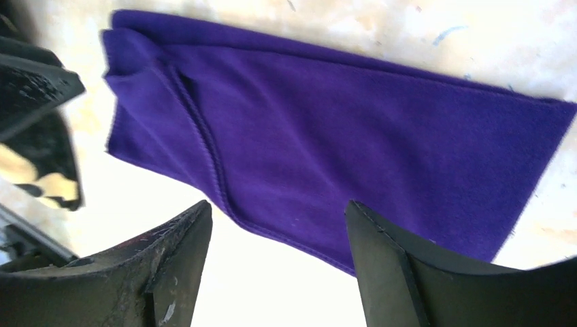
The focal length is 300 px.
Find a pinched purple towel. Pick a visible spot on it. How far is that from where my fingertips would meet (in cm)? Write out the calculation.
Where the fingertips would meet: at (280, 206), depth ~ 14.9 cm
Pinched purple towel: at (297, 126), depth ~ 21.6 cm
Ahead = object depth - fingertip depth = 21.6 - 14.9 = 6.7 cm
Right of the fingertips ~ 1.0 cm
Down from the fingertips ~ -4.9 cm
Total distance = sqrt(ahead**2 + right**2 + down**2) = sqrt(6.7**2 + 1.0**2 + (-4.9)**2) = 8.4 cm
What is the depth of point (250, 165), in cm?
24.3
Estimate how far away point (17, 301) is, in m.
0.045
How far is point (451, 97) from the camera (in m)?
0.171
